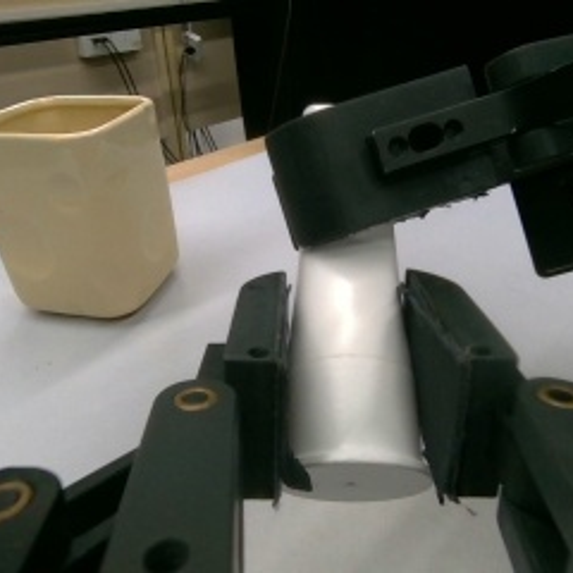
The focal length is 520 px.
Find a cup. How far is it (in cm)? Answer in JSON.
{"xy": [60, 153], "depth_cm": 24.0}
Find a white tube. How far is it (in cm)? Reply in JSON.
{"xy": [356, 442], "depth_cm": 7.3}
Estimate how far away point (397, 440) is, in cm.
7.5
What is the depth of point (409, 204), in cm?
10.2
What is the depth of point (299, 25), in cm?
130.0
